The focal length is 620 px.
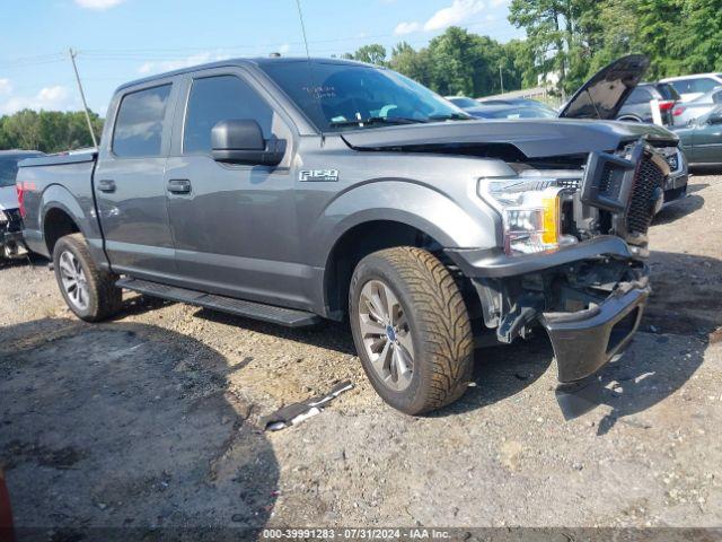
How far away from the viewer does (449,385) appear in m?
3.03

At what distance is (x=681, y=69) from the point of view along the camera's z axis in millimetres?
29859

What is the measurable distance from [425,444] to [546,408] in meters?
0.70

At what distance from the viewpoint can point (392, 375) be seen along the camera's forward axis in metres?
3.31

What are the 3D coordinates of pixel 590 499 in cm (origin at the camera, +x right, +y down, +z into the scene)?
(93, 93, 251)

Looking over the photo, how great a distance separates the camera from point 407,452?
296 centimetres

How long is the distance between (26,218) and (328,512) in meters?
4.97

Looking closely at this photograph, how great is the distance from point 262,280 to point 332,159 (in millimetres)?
973

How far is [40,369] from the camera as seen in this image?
4.59 meters

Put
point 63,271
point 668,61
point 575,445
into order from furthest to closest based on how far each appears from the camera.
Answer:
1. point 668,61
2. point 63,271
3. point 575,445

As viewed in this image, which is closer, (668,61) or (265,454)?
(265,454)

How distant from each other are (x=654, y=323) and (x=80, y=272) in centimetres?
482

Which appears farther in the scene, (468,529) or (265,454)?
(265,454)

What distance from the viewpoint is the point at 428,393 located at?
3043 millimetres

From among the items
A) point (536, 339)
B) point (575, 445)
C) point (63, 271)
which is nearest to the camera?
point (575, 445)

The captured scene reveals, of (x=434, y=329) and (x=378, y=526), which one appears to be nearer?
(x=378, y=526)

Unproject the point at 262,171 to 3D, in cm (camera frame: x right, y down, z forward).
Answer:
(-59, -60, 369)

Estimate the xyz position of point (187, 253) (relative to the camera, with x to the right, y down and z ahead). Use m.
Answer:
(-1.23, -0.12, 4.38)

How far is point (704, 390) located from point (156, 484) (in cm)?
278

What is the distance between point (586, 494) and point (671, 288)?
2.77 meters

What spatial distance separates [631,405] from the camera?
3127 millimetres

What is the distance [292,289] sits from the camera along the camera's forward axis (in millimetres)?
3738

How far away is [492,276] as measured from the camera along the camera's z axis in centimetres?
272
